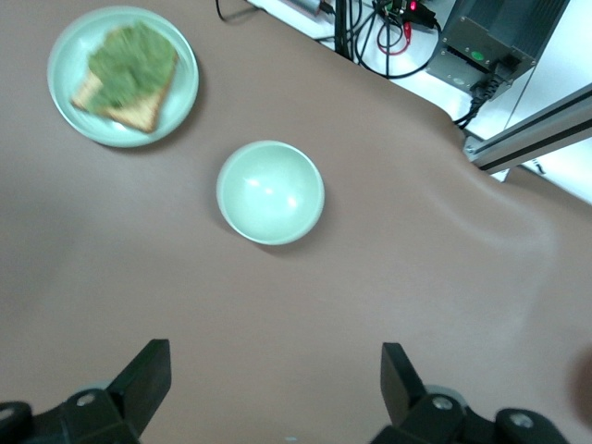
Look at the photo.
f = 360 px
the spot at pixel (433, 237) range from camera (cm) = 53.7
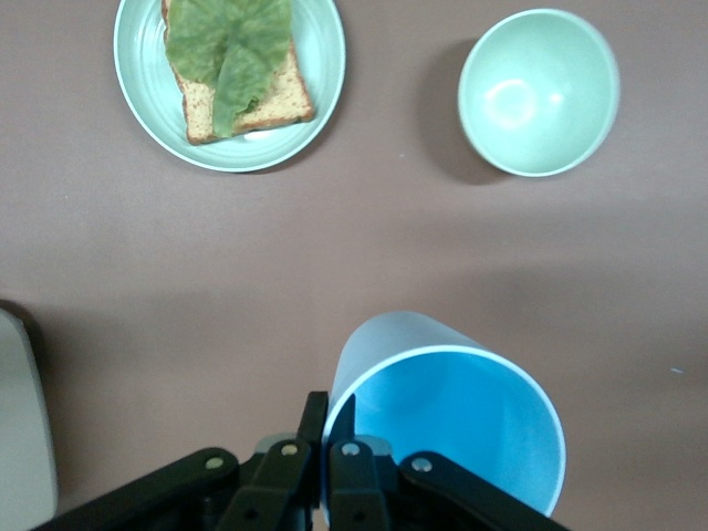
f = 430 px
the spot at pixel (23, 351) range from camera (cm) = 40.4
